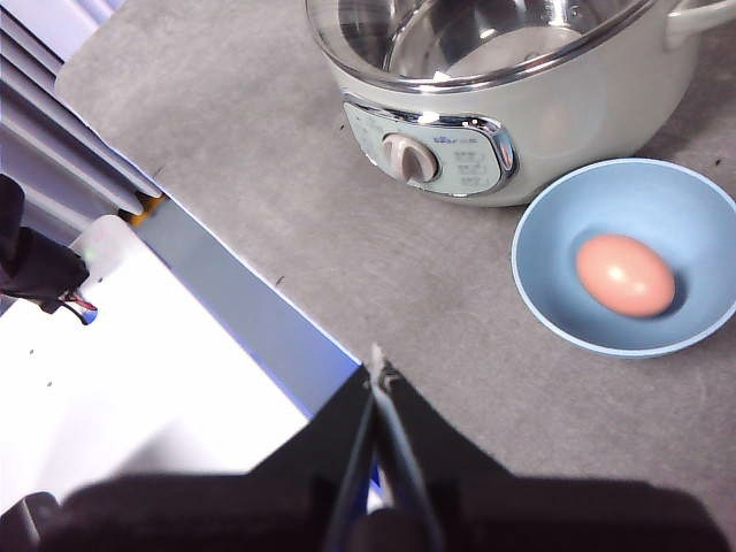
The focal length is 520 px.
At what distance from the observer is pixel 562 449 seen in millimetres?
307

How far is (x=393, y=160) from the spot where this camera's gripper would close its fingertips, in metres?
0.21

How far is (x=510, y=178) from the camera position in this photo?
1.060 ft

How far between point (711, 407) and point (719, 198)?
4.55 inches

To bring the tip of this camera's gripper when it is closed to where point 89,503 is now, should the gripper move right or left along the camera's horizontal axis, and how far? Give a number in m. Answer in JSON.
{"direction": "left", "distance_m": 0.030}

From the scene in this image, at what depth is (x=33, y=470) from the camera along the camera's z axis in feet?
1.43

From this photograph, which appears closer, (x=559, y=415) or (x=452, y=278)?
(x=559, y=415)

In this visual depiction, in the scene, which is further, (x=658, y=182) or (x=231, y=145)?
(x=231, y=145)

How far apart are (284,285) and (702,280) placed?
294 millimetres

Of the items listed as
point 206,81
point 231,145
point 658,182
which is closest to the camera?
point 658,182

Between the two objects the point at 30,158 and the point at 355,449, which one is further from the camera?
the point at 30,158

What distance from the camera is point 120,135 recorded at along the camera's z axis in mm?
601

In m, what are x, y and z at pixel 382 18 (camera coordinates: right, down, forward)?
(0.004, -0.193, 0.392)

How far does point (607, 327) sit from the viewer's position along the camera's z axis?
1.032ft

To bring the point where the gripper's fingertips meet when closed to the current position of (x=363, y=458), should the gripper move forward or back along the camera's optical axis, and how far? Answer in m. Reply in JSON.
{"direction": "back", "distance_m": 0.028}

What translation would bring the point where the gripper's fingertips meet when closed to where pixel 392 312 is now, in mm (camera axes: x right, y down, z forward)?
(12, 2, 250)

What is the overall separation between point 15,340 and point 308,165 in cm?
33.5

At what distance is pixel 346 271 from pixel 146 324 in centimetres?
19.1

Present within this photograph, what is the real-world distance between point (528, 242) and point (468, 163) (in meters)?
0.06

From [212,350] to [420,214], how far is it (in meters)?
0.20

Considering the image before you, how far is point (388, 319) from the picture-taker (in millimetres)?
383

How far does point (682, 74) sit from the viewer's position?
12.25 inches

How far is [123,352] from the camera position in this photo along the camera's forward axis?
1.492 ft

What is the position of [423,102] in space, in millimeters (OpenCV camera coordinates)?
(26, -96, 290)

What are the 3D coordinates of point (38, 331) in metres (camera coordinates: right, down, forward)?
(-0.326, 0.055, 0.502)

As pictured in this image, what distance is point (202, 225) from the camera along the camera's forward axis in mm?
494

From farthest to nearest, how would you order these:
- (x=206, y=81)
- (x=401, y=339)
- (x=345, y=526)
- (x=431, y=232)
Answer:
(x=206, y=81) > (x=431, y=232) > (x=401, y=339) > (x=345, y=526)
